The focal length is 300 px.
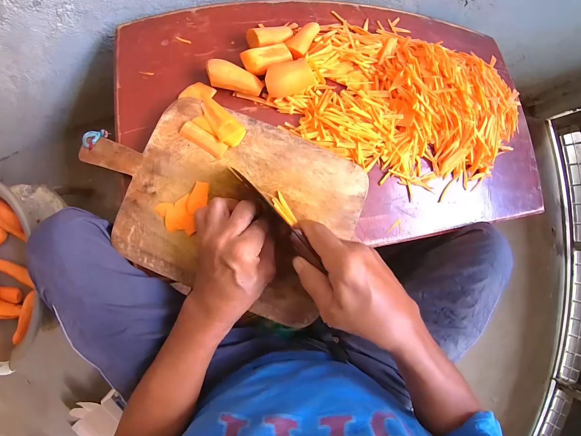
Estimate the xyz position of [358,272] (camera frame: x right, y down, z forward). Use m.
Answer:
(0.060, 0.046, 0.255)

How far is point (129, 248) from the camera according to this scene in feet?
1.110

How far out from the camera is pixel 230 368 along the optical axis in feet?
1.183

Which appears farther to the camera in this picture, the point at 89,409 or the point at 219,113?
the point at 89,409

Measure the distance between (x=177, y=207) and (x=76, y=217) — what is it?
0.134 metres

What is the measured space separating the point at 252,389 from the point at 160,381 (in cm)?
10.7

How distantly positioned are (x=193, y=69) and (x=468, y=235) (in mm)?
507

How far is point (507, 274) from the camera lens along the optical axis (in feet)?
1.336

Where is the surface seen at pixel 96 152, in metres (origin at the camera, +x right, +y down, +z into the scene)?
(-0.261, -0.098, 0.343)

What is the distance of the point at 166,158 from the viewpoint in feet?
1.178

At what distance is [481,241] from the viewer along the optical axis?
42.3 centimetres

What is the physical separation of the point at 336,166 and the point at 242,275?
0.197 meters

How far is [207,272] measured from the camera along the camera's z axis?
30.7 centimetres

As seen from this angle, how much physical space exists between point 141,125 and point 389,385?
1.716 feet

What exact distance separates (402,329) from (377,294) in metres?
0.048

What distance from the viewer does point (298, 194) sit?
387 millimetres

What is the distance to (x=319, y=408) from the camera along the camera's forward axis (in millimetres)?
266

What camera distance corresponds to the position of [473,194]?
0.484 metres

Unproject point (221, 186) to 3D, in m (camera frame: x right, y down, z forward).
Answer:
(-0.086, -0.041, 0.371)
